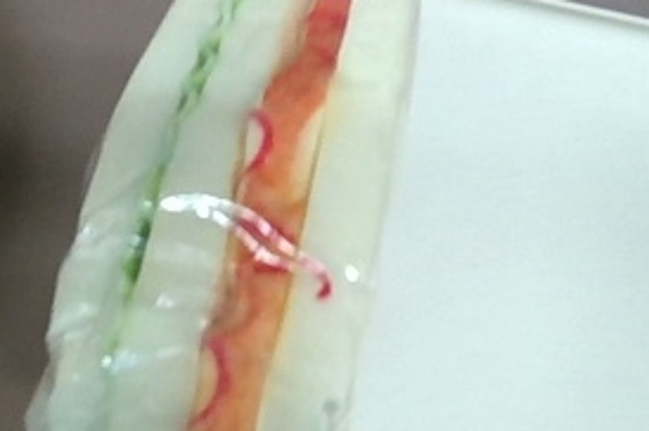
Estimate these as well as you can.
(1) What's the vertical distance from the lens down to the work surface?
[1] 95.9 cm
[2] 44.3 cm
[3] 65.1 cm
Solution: 2
